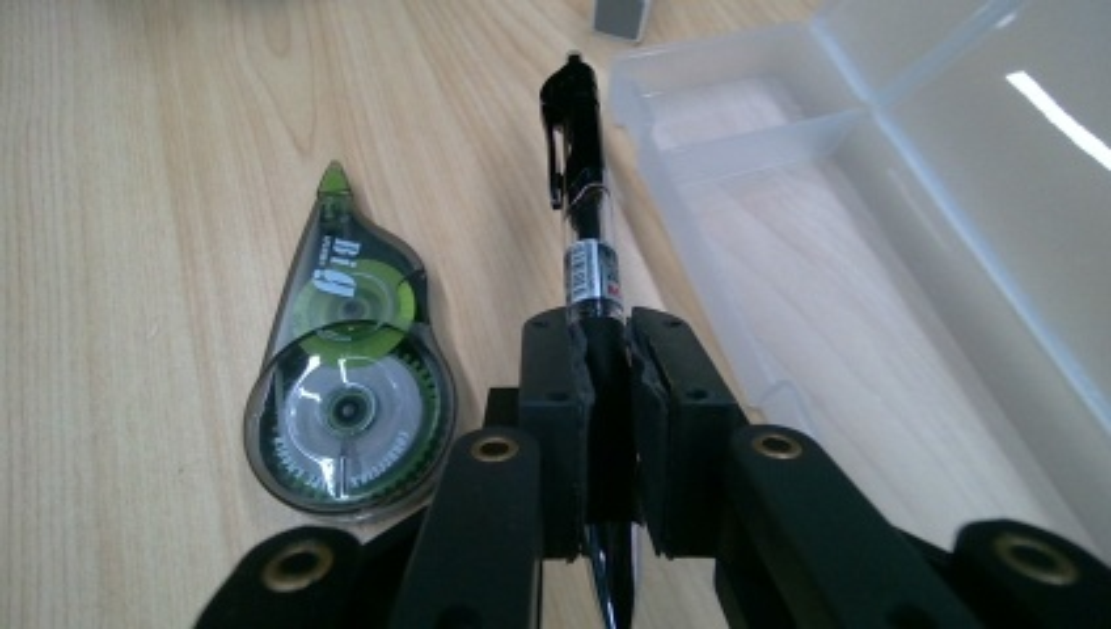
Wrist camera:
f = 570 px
(1) Which way should the green correction-tape dispenser slide to reach the nearer side edge of the photo, right or left?
Solution: left
(2) If a crop mistakenly cut the green correction-tape dispenser out of the photo, which half was kept, left or right?
Solution: right
